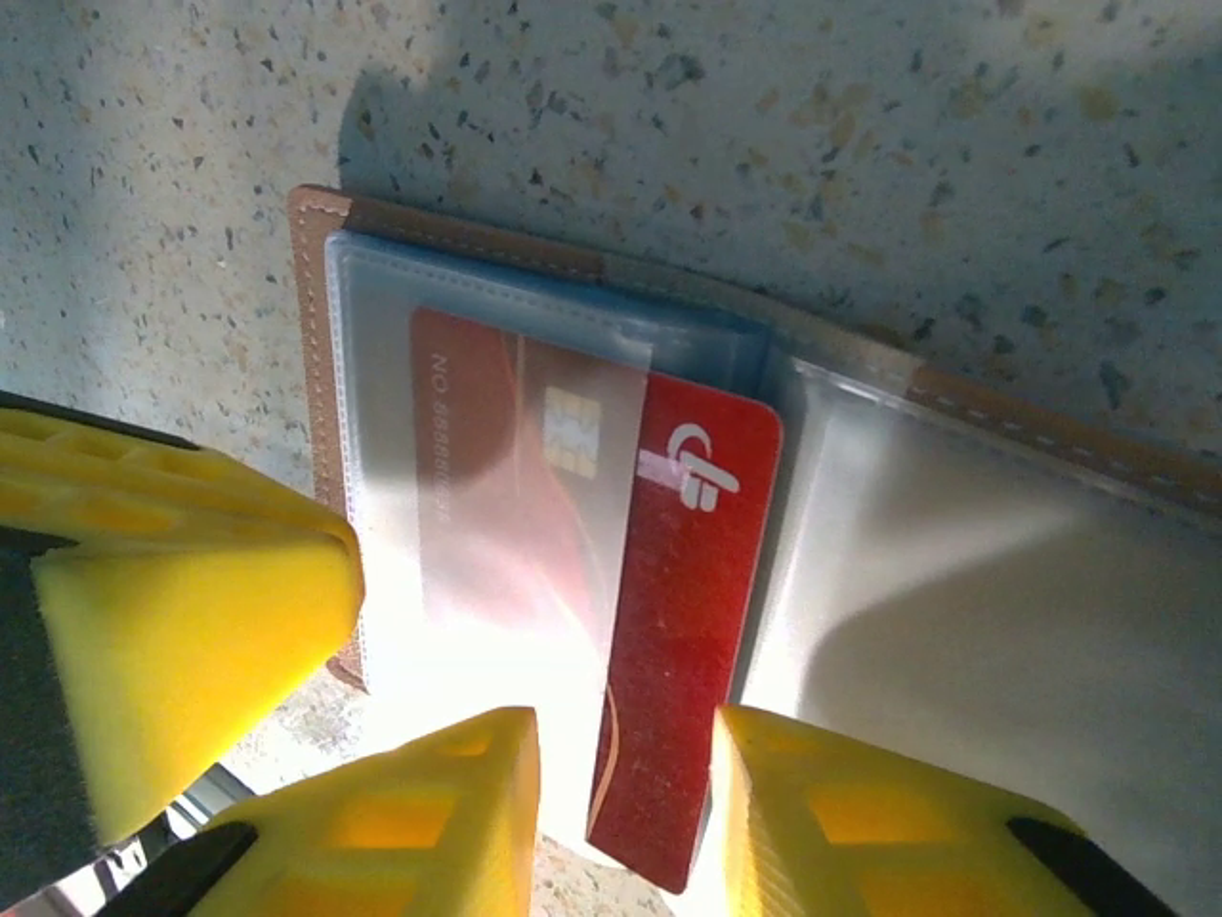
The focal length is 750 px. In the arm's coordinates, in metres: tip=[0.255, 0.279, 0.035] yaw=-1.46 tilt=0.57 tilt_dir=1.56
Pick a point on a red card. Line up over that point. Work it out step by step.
Red card: pixel (686, 554)
Going straight down, the gripper lands at: (669, 692)
Gap right in the picture ≈ 0.002 m
Gap up in the picture ≈ 0.022 m
Picture right, in the arm's axes = (cos(yaw), sin(yaw)) = (cos(-1.46), sin(-1.46)) = (0.111, -0.994)
Picture up, in the arm's axes = (-sin(yaw), cos(yaw)) = (0.994, 0.111)
Move = gap right × picture right + gap up × picture up = 0.002 × (0.111, -0.994) + 0.022 × (0.994, 0.111) = (0.022, 0.000) m
Goal = tip + move = (0.255, 0.279) + (0.022, 0.000) = (0.277, 0.279) m
Distance to move = √(0.022² + 0.000²) = 0.022 m
Lined up before moving (within 0.02 m)? 0.022 ≥ 0.02, so no
